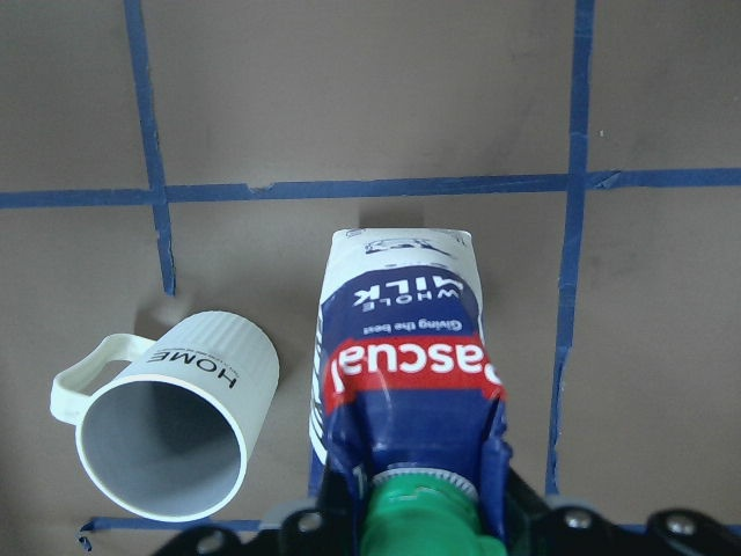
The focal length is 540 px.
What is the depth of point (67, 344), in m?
0.350
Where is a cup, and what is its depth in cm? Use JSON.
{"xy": [166, 434], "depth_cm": 31.7}
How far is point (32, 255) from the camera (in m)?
0.333
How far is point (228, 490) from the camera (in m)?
0.266
